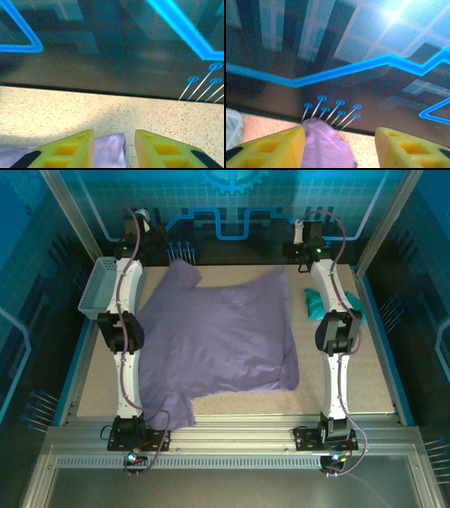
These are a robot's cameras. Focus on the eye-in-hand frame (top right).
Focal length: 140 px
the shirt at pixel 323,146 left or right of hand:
left
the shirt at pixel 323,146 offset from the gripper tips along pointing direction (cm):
13
